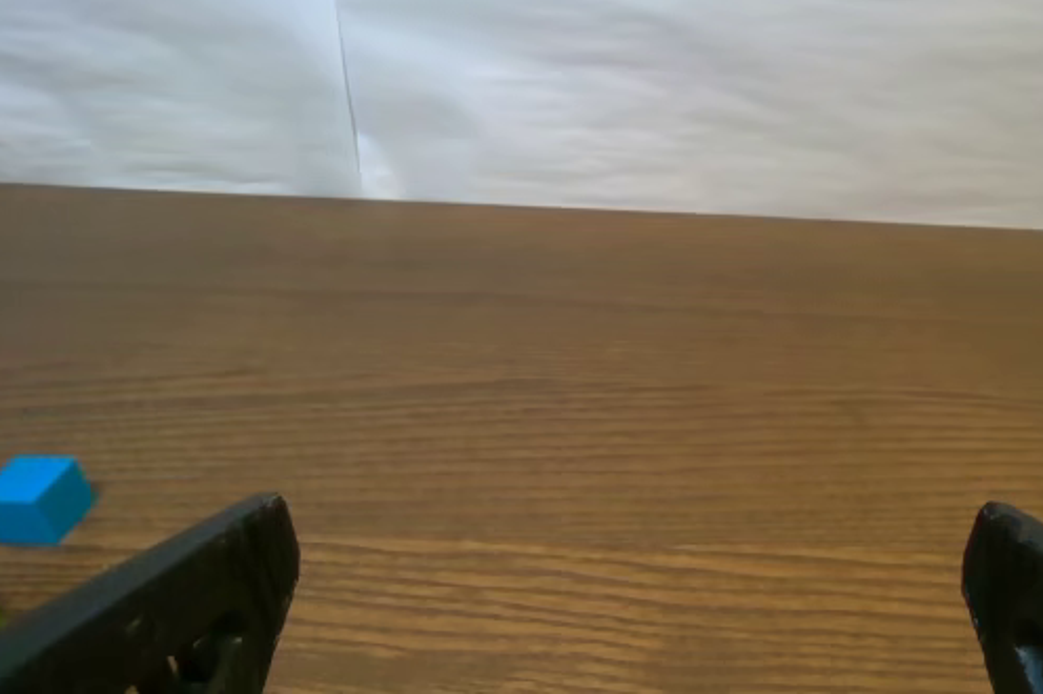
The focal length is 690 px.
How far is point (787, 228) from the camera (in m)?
0.63
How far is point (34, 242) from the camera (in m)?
0.53
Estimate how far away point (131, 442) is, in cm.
35.5
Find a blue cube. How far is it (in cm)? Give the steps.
Pixel: (34, 499)
Endpoints: (3, 467), (67, 535)
Size in the image = √((67 − 3)² + (535 − 467)²) = 93 px
Real size ≈ 4.0 cm
Distance = focal length × real size ÷ size in the image = 690 × 4.0 ÷ 93 = 29.7 cm
